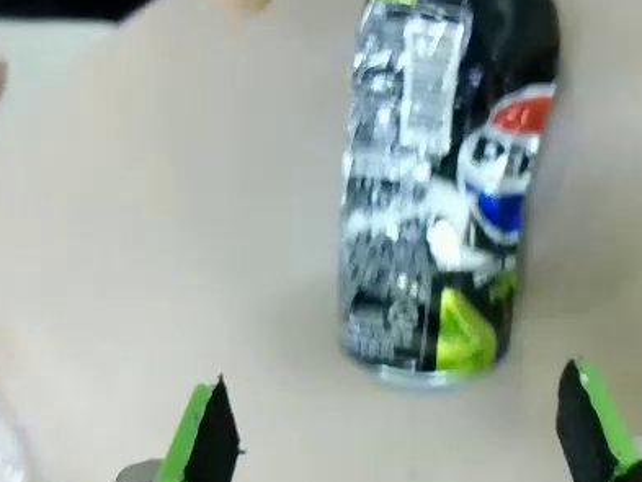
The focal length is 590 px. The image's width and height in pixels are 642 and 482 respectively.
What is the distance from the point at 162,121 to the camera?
0.230 meters

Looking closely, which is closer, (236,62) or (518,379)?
(518,379)

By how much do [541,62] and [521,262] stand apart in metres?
0.067

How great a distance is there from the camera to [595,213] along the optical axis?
6.73 inches

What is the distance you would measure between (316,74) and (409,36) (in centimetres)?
6.7

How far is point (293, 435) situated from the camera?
23.1cm

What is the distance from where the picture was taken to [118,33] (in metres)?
0.231

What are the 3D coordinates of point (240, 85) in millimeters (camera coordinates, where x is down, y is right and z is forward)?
(-57, -30, 213)

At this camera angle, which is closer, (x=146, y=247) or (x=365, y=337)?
(x=365, y=337)

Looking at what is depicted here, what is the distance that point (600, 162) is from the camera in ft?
0.550

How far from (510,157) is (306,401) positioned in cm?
12.4

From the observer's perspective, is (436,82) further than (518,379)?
No

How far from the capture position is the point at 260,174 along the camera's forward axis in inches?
8.49

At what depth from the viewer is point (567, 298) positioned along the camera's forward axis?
0.179 metres

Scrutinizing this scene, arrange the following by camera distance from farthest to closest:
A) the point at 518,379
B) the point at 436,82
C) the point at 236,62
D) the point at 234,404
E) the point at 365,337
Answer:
1. the point at 234,404
2. the point at 236,62
3. the point at 518,379
4. the point at 365,337
5. the point at 436,82

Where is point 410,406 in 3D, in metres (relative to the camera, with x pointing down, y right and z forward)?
(0.059, 0.032, 0.208)

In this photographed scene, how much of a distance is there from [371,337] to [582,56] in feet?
0.347

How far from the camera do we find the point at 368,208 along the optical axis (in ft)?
0.519

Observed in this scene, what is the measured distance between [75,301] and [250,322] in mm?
98

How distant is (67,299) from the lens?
0.890 feet

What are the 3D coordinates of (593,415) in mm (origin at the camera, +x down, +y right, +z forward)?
(38, 58, 115)

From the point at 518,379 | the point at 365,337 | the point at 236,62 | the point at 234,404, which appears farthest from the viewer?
the point at 234,404
